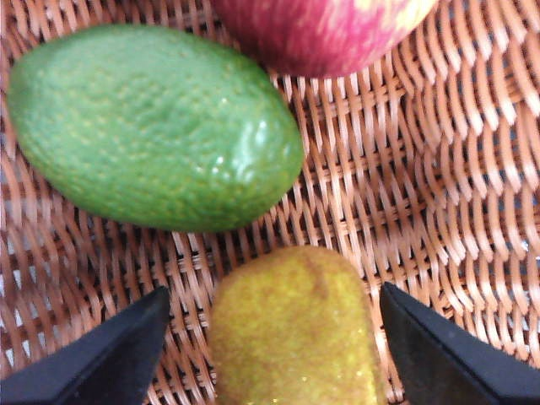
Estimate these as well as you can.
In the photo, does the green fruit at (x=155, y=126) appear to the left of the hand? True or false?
true
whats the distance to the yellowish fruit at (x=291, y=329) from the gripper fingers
around 21 mm
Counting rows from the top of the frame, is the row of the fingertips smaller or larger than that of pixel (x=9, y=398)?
smaller
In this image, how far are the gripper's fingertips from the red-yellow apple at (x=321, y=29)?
around 78 mm
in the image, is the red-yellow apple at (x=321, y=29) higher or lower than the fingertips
higher
